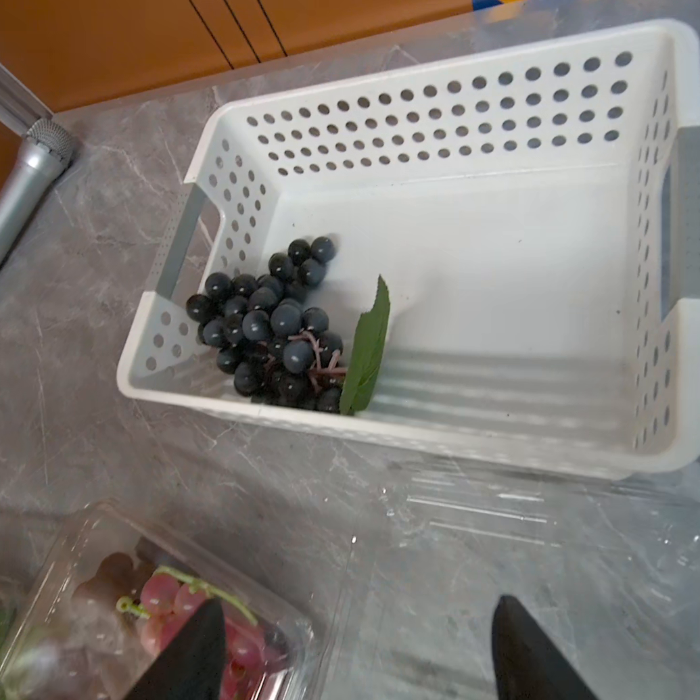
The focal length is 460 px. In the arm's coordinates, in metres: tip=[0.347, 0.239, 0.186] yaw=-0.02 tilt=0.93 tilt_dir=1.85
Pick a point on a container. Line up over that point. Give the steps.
Container: pixel (82, 649)
Going straight down, the gripper lands at: (480, 594)
Offset right in the image ≈ -0.203 m
Offset up in the image ≈ -0.026 m
Image right, in the arm's axes = (cos(yaw), sin(yaw)) = (cos(-0.02), sin(-0.02)) = (1.000, -0.020)
Image up, in the arm's axes = (-sin(yaw), cos(yaw)) = (0.020, 1.000)
Move = offset right · image right + offset up · image up = -0.203 · (1.000, -0.020) + (-0.026) · (0.020, 1.000) = (-0.204, -0.022) m
New position = tip + move = (0.347, 0.239) + (-0.204, -0.022) = (0.143, 0.217) m
Length of the move = √((-0.204)² + (-0.022)²) = 0.205 m
Lined up to begin with (within 0.02 m)? 0.205 ≥ 0.02, so no
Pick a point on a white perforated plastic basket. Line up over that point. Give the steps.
White perforated plastic basket: pixel (505, 178)
Going straight down, the gripper lands at: (480, 594)
Offset right in the image ≈ 0.043 m
Offset up in the image ≈ 0.249 m
Image right, in the arm's axes = (cos(yaw), sin(yaw)) = (cos(-0.02), sin(-0.02)) = (1.000, -0.020)
Image up, in the arm's axes = (-sin(yaw), cos(yaw)) = (0.020, 1.000)
Move = offset right · image right + offset up · image up = 0.043 · (1.000, -0.020) + 0.249 · (0.020, 1.000) = (0.048, 0.248) m
New position = tip + move = (0.347, 0.239) + (0.048, 0.248) = (0.395, 0.487) m
Length of the move = √(0.048² + 0.248²) = 0.253 m
Lined up to begin with (within 0.02 m)? 0.253 ≥ 0.02, so no
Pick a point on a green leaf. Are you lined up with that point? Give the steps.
Green leaf: pixel (370, 331)
Going straight down, the gripper lands at: (480, 594)
Offset right in the image ≈ -0.038 m
Offset up in the image ≈ 0.124 m
Image right, in the arm's axes = (cos(yaw), sin(yaw)) = (cos(-0.02), sin(-0.02)) = (1.000, -0.020)
Image up, in the arm's axes = (-sin(yaw), cos(yaw)) = (0.020, 1.000)
Move = offset right · image right + offset up · image up = -0.038 · (1.000, -0.020) + 0.124 · (0.020, 1.000) = (-0.036, 0.125) m
New position = tip + move = (0.347, 0.239) + (-0.036, 0.125) = (0.311, 0.364) m
Length of the move = √((-0.036)² + 0.125²) = 0.130 m
Lined up (within 0.02 m)? 0.130 ≥ 0.02, so no
